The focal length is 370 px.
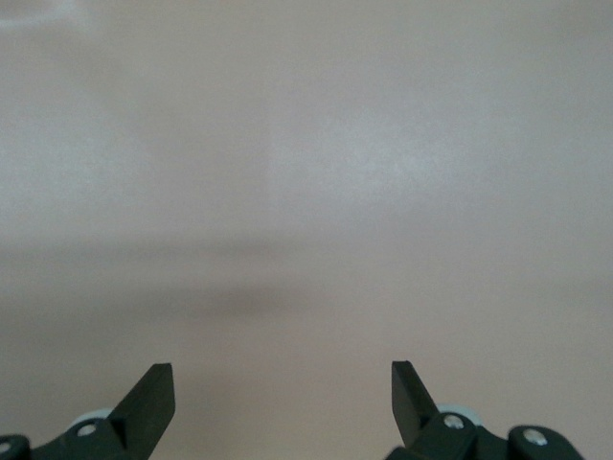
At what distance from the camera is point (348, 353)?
608 millimetres

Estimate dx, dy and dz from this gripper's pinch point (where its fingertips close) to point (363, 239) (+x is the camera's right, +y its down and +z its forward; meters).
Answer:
(0.097, -0.048, 0.425)

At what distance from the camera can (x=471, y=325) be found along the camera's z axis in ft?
1.968

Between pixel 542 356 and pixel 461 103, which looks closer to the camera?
pixel 461 103

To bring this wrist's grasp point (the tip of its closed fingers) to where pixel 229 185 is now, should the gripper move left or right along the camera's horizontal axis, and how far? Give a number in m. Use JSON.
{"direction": "left", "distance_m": 0.115}

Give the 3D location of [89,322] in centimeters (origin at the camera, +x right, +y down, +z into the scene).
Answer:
(-36.3, 15.1, 60.9)

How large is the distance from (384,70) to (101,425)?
22.60 inches

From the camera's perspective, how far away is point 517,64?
55.7cm

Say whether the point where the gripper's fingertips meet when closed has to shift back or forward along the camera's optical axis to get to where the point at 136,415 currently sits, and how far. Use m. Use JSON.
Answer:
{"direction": "back", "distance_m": 0.047}

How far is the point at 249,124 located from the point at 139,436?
51.3 cm

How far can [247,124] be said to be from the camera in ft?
1.887

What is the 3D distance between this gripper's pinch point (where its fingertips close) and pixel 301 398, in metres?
0.504

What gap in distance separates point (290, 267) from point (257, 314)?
9.5 cm

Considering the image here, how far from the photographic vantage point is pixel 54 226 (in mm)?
594

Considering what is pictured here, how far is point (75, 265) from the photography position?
1.968 feet

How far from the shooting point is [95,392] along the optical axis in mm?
622

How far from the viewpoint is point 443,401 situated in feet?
2.013

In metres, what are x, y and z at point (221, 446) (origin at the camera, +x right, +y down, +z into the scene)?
(-0.149, 0.367, 0.628)

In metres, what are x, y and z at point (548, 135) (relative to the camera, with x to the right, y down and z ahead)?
(0.370, -0.148, 0.567)

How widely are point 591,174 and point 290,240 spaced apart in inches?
18.91

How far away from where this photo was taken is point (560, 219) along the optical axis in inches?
22.82

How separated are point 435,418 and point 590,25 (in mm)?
685

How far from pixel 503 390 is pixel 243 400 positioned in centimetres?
43.2

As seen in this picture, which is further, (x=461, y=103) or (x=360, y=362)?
(x=360, y=362)
